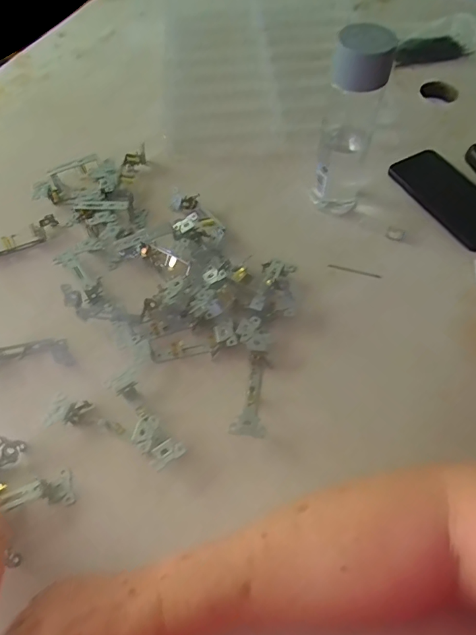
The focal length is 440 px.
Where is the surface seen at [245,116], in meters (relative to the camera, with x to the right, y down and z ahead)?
(0.011, -0.294, 0.642)

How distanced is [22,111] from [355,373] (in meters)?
0.651

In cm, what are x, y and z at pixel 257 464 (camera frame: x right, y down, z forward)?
(1.7, 13.2, 39.2)

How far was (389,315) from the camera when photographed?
47.7 centimetres

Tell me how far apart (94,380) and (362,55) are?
0.397 metres

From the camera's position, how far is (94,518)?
38.1 centimetres

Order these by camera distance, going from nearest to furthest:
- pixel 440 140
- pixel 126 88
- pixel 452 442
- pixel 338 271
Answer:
pixel 452 442 < pixel 338 271 < pixel 440 140 < pixel 126 88

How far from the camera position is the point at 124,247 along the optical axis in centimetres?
51.6

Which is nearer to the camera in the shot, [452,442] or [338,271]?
[452,442]

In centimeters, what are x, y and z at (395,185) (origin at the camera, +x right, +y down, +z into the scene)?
(20.8, -17.5, 58.1)

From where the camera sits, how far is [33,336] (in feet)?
1.571

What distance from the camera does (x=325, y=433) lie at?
0.408 metres

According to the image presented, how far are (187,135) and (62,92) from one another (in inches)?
10.54

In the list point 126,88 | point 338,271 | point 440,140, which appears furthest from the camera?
point 126,88

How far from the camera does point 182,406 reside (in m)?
0.431

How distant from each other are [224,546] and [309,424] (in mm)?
135

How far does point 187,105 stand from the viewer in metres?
0.665

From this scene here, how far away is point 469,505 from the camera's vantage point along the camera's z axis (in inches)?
11.58

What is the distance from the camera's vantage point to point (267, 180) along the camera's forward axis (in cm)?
56.4

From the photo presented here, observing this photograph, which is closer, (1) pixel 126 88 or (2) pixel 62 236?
(2) pixel 62 236

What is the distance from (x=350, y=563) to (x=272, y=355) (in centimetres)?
20.3

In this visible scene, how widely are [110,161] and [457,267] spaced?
0.489 metres
